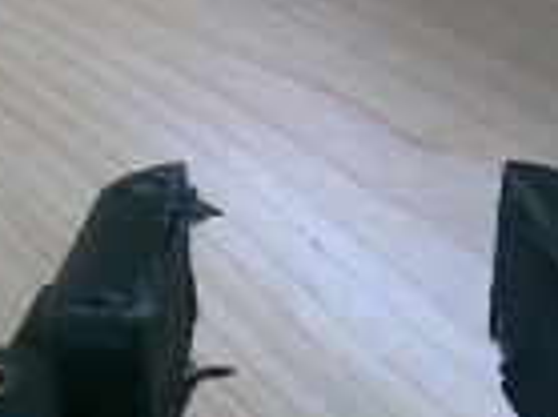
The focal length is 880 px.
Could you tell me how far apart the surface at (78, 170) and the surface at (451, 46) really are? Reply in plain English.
The actual distance between the surface at (78, 170) and the surface at (451, 46) is close to 9.6 cm.

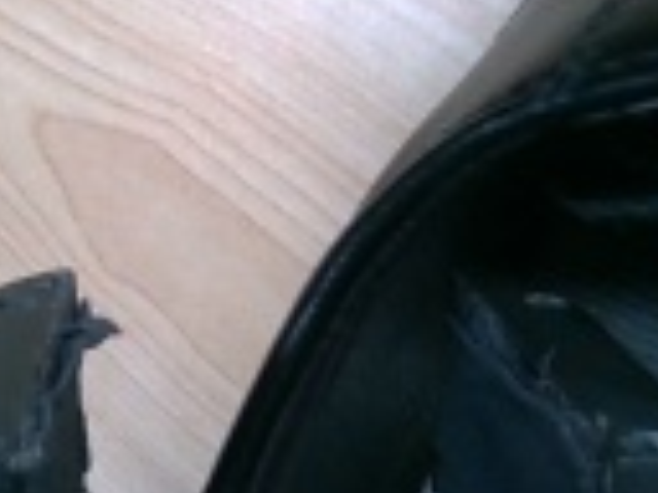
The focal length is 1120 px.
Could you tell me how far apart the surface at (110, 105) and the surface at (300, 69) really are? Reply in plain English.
The actual distance between the surface at (110, 105) and the surface at (300, 69) is close to 3.5 cm.

